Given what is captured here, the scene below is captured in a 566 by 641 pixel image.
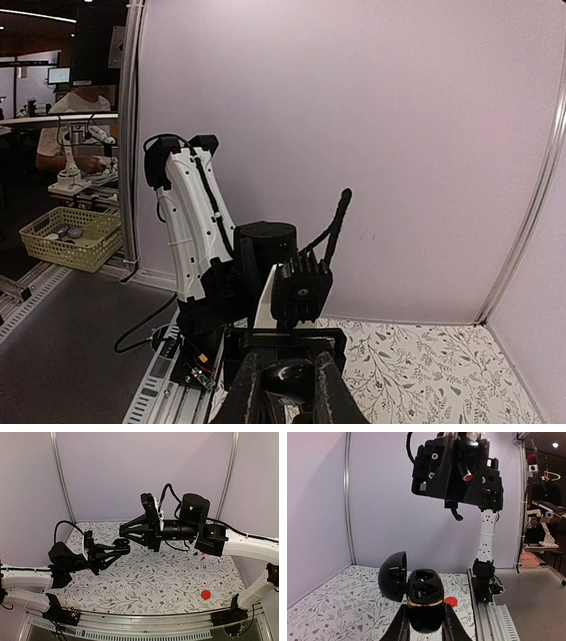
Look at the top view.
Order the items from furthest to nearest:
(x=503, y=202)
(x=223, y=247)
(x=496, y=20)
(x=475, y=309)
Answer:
1. (x=475, y=309)
2. (x=503, y=202)
3. (x=496, y=20)
4. (x=223, y=247)

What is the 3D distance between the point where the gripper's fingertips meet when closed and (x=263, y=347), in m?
0.12

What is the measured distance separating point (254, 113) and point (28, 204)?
2976 mm

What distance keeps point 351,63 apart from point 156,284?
68.1cm

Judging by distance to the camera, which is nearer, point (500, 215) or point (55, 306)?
point (55, 306)

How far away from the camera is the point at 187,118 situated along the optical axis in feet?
1.98

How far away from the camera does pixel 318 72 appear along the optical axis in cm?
55.4

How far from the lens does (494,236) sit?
662 millimetres

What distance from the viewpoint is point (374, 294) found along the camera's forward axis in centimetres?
74.1

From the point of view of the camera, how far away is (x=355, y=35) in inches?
20.49

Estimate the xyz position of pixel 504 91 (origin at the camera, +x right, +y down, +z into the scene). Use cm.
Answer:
(50.6, -27.2, 52.8)

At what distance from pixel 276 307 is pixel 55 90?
4425mm

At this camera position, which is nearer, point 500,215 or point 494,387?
point 494,387

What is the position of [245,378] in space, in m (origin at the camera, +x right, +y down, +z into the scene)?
(-0.011, 0.046, 0.073)

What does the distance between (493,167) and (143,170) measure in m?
0.82

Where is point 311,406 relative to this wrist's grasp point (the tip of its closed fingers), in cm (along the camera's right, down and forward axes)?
(0.5, -0.4, -3.0)

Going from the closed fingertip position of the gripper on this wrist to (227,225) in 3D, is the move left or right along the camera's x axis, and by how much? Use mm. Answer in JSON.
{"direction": "left", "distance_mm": 76}

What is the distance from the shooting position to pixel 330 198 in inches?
25.70

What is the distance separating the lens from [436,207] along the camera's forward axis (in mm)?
645

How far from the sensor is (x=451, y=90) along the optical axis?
21.44 inches

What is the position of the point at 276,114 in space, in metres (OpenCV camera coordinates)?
(-0.014, -0.194, 0.591)

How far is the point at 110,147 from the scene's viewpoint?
71.5 centimetres

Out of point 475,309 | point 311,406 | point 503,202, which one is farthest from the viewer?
point 475,309

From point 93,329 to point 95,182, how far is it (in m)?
0.88

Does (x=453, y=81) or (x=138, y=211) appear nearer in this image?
(x=453, y=81)

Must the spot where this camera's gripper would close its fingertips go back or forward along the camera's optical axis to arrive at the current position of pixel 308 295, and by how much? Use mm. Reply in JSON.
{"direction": "forward", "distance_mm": 96}

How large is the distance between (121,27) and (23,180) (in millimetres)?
3488
